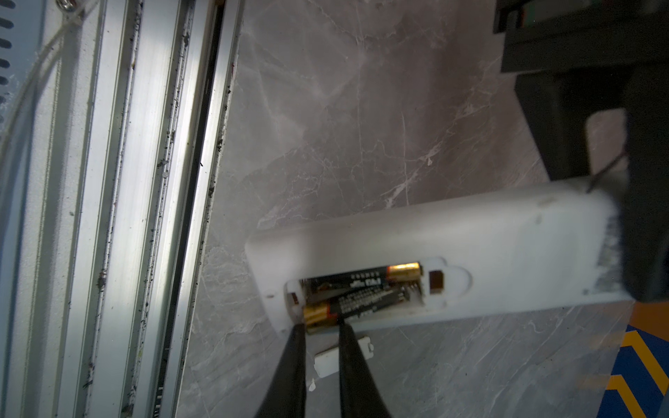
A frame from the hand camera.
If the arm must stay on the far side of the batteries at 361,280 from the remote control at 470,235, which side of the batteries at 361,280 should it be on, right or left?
Left.

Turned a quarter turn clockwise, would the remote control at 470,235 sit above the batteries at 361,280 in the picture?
No.

